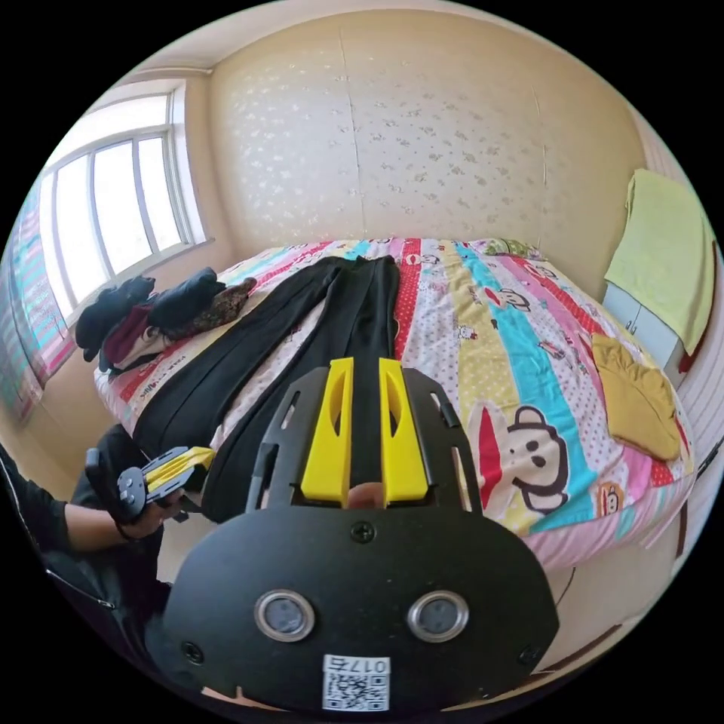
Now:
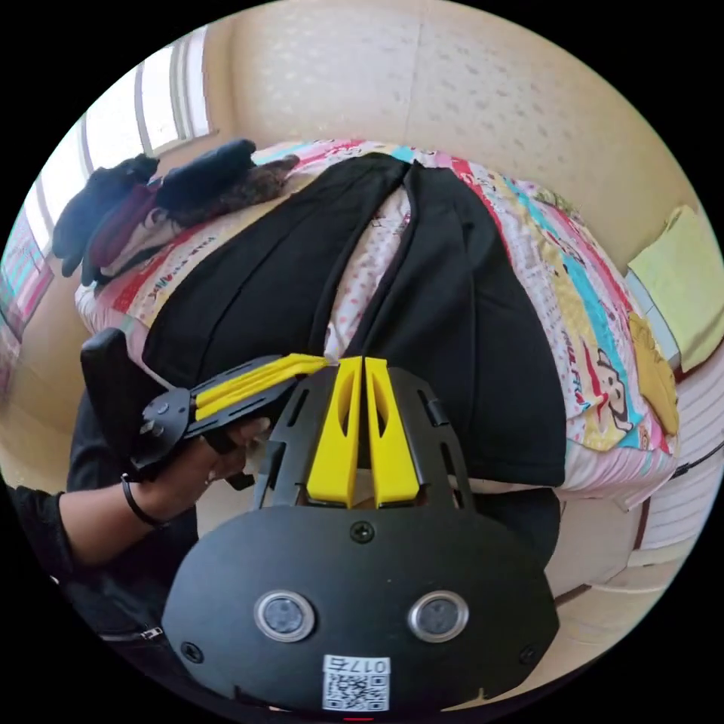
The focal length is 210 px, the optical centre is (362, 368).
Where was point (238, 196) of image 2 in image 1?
[206, 320]
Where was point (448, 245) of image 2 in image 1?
[334, 348]
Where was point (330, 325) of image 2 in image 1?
[220, 428]
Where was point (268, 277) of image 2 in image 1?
[201, 394]
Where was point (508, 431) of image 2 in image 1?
hidden
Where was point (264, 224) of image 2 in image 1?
[214, 348]
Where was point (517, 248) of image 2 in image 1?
[421, 326]
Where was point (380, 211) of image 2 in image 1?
[299, 325]
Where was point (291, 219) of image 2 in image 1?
[230, 344]
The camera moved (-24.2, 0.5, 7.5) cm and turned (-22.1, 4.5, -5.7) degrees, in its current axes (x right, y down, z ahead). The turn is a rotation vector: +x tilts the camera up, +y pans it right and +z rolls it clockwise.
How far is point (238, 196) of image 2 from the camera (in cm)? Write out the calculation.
Same point in image 1: (206, 320)
Lens distortion: too large to triangulate
Estimated depth ≈ 37.6 cm
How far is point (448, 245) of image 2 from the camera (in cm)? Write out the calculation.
Same point in image 1: (334, 348)
Lens distortion: too large to triangulate
Estimated depth ≈ 33.4 cm
